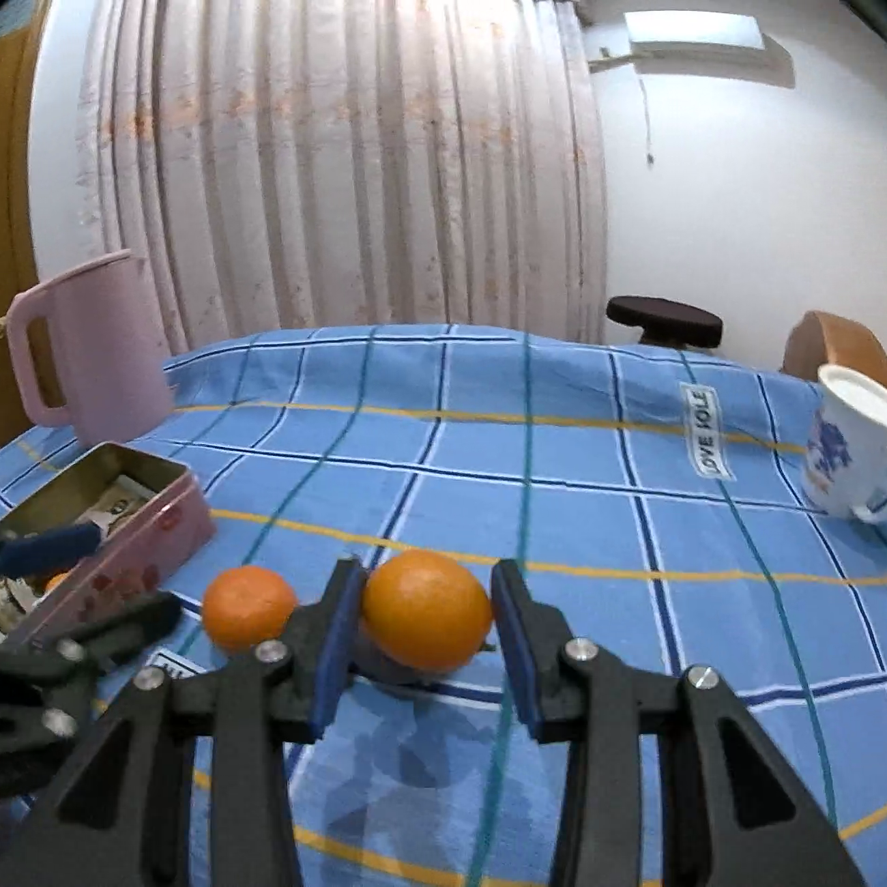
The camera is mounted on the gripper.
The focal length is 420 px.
With a depth crop keeping only points closer than some threshold, which of the orange at [426, 608] or the tall pink jug at [103, 327] could be kept while the other is removed?
the orange
In image terms, which way, left or right, should the gripper shift to go from the stool at [672, 325] over to the tall pink jug at [103, 327]?
left
Using a camera frame where z increases straight out from the lens, is the z value of the stool at [672, 325] smaller than that of the orange at [426, 608]?
no
Which side of the stool at [672, 325] do I nudge, left or right, so it ends up closer to the middle of the image?
right
Would the tall pink jug at [103, 327] have to shift left in the image to move horizontally toward the orange at [426, 608]?
no
Measuring in pixels up from the bottom edge of the photo, is the stool at [672, 325] at a lesser height than the orange at [426, 608]?
no
